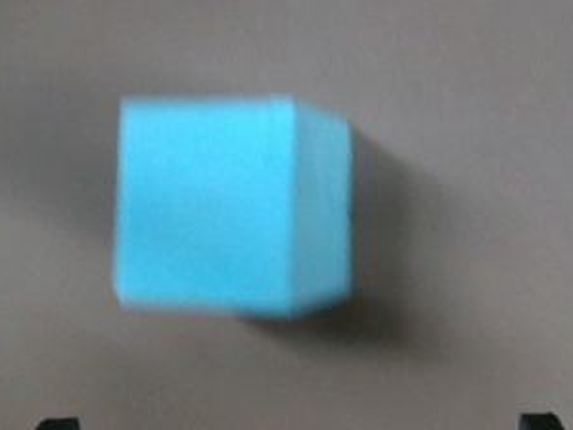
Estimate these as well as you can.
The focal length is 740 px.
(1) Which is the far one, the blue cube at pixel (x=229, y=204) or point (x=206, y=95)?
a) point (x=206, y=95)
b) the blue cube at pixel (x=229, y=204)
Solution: a)
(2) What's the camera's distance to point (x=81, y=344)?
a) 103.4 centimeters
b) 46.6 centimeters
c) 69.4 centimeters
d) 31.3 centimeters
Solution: d)
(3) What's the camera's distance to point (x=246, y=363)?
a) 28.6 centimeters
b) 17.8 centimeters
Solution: a)
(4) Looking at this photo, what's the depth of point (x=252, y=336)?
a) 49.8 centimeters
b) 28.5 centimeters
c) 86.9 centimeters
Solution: b)
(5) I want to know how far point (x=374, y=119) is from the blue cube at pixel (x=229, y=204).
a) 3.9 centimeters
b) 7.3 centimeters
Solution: b)
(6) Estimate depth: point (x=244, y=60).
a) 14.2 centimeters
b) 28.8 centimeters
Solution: b)
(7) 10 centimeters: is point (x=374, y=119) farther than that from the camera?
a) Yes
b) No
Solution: a)
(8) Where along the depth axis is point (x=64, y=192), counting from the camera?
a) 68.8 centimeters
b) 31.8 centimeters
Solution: b)
